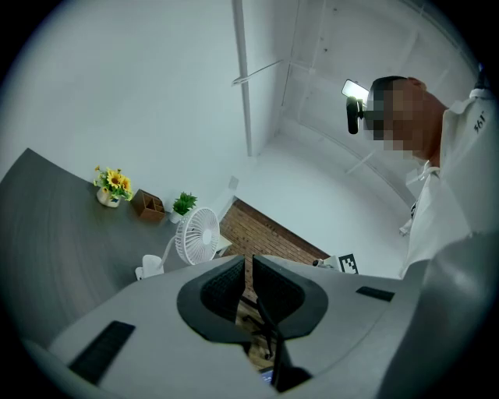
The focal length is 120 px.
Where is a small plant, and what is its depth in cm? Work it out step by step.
Location: (185, 203)
Endpoints: (176, 213), (192, 194)
Span in pixels = √((192 − 176)² + (213 − 194)²) = 25 px
Real span ≈ 20.4 cm
Distance = focal length × real span ÷ span in pixels = 120 × 20.4 ÷ 25 = 97.9 cm
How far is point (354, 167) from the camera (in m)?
1.65
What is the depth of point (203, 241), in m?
0.27
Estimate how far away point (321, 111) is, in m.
1.49
